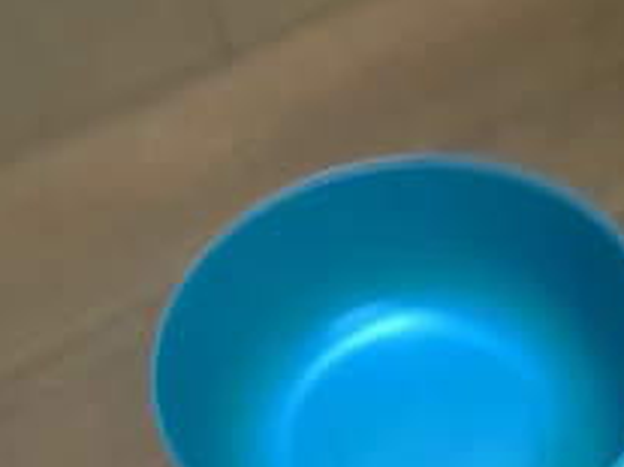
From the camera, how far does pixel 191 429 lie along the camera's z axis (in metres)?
0.32

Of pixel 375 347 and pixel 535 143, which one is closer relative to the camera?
pixel 375 347

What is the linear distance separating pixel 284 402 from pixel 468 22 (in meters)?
0.33

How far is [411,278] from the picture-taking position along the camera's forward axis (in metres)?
0.39

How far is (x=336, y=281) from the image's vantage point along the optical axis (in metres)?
0.39

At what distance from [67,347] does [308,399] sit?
6.17 inches

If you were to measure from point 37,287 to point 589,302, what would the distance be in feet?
0.96

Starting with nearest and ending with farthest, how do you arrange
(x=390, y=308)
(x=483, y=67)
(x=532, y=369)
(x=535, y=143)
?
(x=532, y=369) → (x=390, y=308) → (x=535, y=143) → (x=483, y=67)

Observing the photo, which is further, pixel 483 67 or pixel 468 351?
pixel 483 67

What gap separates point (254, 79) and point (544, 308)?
299mm

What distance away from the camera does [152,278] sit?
50.5cm

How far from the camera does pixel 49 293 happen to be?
0.51m

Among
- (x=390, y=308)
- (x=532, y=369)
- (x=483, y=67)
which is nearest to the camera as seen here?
(x=532, y=369)

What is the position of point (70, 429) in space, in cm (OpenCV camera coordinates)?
(-10.8, 8.9, 44.4)

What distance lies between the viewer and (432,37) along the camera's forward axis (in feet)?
2.01

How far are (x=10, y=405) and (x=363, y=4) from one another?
34.2 centimetres

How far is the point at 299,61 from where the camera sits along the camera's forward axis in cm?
61.8

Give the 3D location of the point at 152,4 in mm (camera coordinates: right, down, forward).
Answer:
(-91, -131, 594)

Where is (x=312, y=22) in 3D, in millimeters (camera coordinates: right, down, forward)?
(1, -132, 644)

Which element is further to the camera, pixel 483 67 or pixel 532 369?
pixel 483 67

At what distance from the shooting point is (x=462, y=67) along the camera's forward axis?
23.04 inches

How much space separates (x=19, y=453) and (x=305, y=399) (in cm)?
14.7

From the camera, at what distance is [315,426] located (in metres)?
0.37
